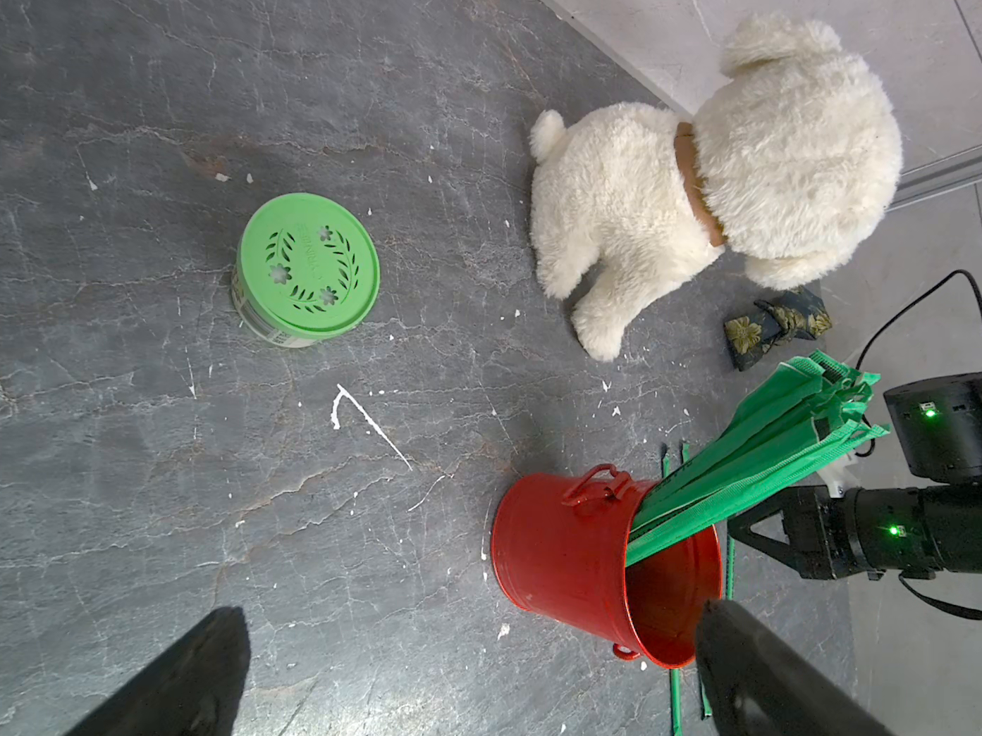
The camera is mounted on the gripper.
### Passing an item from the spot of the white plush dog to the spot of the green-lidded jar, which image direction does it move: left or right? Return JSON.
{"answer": "left"}

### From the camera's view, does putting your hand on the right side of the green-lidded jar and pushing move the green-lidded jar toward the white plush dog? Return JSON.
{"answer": "no"}

